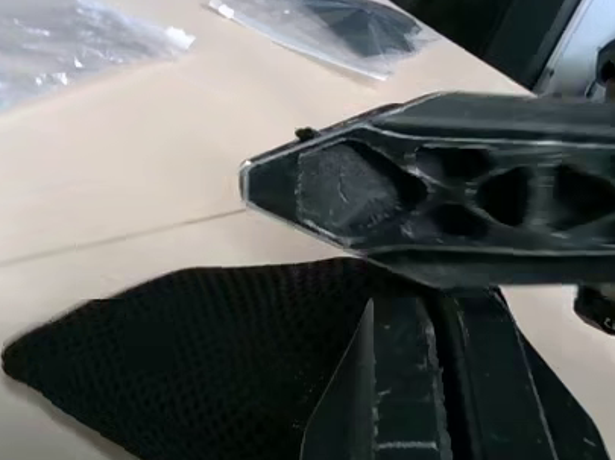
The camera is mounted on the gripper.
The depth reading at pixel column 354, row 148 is 8.1 cm.
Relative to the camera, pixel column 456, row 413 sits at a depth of 6.3 cm.
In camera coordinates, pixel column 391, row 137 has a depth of 7.9 cm.
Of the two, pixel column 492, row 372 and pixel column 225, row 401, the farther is pixel column 225, row 401.
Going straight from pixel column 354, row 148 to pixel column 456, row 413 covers 3.7 cm.
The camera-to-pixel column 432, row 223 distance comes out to 8.0 cm.
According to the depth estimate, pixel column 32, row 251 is 24.5 cm from the camera.
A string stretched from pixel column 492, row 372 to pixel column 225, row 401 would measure 6.9 cm.
